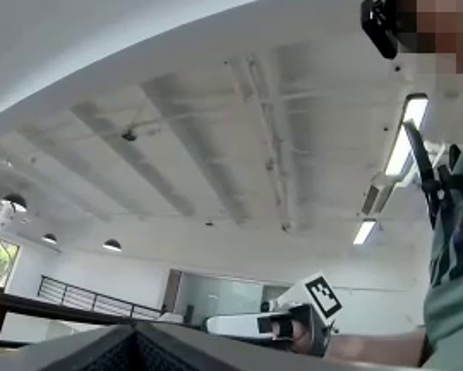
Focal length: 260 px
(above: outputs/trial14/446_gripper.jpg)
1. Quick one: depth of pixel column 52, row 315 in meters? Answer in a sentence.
That's 1.05 m.
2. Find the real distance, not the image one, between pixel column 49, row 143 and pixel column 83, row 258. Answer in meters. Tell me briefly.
About 3.75 m apart.
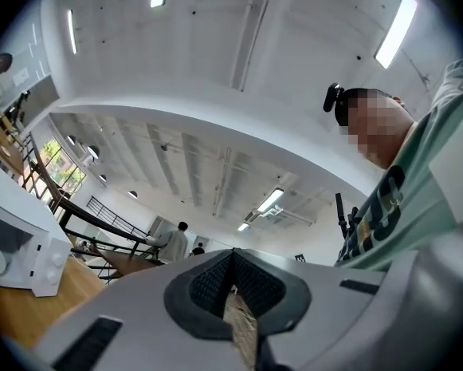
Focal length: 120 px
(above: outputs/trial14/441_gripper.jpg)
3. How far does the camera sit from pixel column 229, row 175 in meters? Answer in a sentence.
The depth is 3.46 m.
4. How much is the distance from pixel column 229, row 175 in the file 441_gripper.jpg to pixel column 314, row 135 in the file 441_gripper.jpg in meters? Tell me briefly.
Roughly 2.43 m in a straight line.
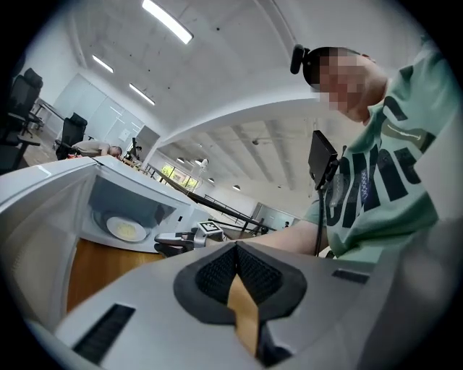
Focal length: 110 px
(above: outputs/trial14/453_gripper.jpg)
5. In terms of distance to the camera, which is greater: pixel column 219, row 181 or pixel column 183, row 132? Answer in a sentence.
It's pixel column 219, row 181.
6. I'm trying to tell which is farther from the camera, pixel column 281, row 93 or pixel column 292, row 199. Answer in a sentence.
That's pixel column 292, row 199.
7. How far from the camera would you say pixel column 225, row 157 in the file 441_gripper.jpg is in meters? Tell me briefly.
Maybe 2.84 m.
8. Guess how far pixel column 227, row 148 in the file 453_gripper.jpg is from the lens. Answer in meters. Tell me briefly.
Depth: 5.46 m.
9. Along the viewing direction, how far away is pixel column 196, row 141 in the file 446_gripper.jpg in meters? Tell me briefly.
About 4.16 m from the camera.
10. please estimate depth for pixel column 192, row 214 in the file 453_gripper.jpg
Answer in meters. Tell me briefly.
Depth: 0.40 m.
